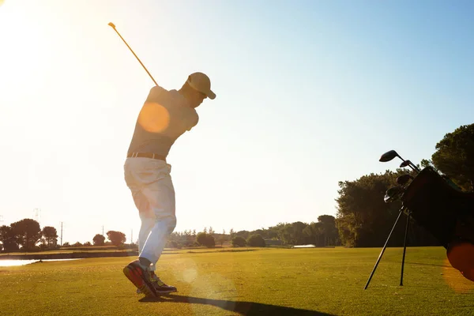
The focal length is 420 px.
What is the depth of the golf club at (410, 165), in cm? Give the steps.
Edge pixels: (400, 164), (420, 170)
Physical size ≈ 28.2 cm
Size in the image = √((420 − 400)² + (170 − 164)²) = 21 px
Depth = focal length × physical size ÷ size in the image = 420 × 28.2 ÷ 21 = 564.0 cm
